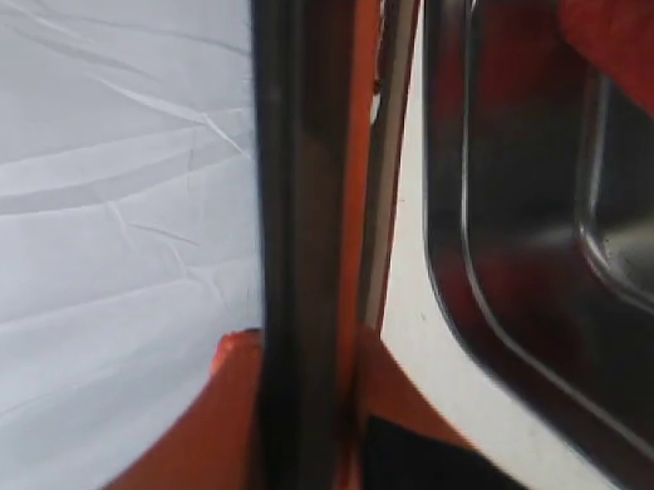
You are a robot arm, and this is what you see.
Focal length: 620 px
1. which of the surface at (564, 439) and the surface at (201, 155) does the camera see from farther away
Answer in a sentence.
Comparing how far the surface at (564, 439) and the surface at (201, 155) are from the camera, the farther is the surface at (201, 155).
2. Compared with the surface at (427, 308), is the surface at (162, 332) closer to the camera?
no
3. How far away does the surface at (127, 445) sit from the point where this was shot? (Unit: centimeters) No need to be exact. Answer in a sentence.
The estimated depth of the surface at (127, 445) from the camera is 68 cm.
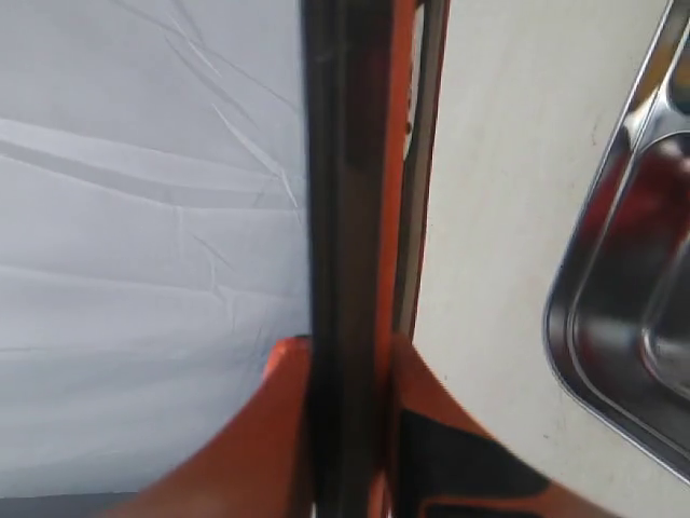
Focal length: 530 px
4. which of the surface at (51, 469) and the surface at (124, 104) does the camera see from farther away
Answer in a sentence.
Comparing how far the surface at (51, 469) and the surface at (124, 104) are from the camera, the farther is the surface at (51, 469).
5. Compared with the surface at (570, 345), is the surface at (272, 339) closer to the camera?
no
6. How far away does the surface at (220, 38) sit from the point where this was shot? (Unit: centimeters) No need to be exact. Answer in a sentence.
The estimated depth of the surface at (220, 38) from the camera is 54 cm.
